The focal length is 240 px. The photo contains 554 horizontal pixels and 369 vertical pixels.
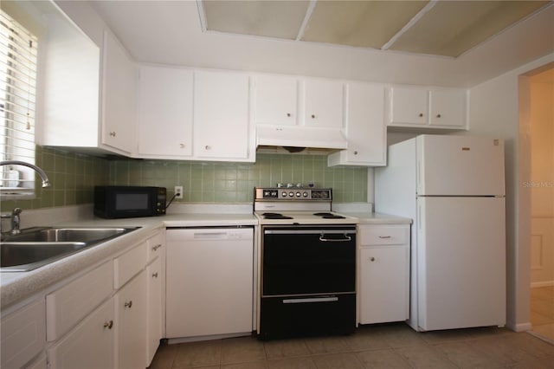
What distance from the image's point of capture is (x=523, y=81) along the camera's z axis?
200cm

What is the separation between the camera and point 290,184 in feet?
7.75

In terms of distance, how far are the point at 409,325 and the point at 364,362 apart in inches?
26.6

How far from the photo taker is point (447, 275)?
189 cm

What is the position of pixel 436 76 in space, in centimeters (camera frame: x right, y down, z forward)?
(146, -98, 217)

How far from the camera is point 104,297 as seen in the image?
98cm

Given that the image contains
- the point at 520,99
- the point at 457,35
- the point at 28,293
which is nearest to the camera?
the point at 28,293

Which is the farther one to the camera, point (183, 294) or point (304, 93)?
point (304, 93)

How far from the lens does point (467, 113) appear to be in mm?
2414

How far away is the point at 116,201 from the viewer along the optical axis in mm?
1797

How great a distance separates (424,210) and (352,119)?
1005mm

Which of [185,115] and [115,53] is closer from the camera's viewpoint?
[115,53]

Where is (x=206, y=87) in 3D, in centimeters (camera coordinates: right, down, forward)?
(-60, -82, 202)

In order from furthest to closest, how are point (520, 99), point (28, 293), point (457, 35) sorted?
point (520, 99) > point (457, 35) > point (28, 293)

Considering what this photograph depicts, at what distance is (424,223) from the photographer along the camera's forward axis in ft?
6.16

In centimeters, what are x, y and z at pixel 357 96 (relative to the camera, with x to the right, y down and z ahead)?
(75, -82, 224)

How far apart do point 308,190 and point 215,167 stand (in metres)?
0.95

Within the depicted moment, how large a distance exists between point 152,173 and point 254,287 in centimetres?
141

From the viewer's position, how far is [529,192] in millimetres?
1995

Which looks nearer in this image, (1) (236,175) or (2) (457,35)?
(2) (457,35)

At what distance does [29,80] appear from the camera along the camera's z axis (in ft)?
4.53

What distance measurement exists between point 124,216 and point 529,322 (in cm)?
344

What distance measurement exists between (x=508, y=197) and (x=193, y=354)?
2812mm
